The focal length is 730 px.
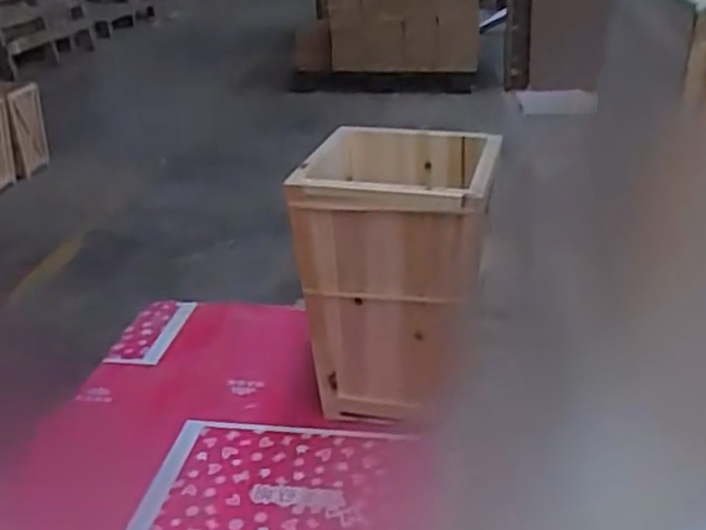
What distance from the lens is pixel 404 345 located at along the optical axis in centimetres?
98.9

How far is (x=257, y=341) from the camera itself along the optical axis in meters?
1.29

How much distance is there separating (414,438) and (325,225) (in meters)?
0.34

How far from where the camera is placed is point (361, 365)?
102.1 cm

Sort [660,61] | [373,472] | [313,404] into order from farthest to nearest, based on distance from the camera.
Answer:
[313,404], [373,472], [660,61]

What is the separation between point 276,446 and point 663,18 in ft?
2.44

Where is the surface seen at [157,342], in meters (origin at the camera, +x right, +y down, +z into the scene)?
(-0.338, 0.134, 1.277)

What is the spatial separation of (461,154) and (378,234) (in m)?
0.23

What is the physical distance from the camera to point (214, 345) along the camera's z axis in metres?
1.31

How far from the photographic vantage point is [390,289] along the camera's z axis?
94.2 centimetres

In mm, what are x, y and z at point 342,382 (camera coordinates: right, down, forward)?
(-15, 168, 1043)

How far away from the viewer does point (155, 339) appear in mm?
1309

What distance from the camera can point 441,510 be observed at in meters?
0.88

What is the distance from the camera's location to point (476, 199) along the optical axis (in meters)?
0.83

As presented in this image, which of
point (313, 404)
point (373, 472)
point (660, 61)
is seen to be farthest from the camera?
point (313, 404)

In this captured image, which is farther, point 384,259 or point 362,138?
point 362,138

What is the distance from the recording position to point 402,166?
105.9 centimetres

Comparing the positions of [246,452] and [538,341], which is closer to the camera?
[538,341]

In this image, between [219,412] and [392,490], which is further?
[219,412]

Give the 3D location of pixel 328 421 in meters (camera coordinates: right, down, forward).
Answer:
(-0.035, 0.228, 1.065)

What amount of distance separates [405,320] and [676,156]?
479 mm

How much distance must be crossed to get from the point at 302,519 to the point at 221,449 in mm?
180

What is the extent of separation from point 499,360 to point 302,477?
310 mm
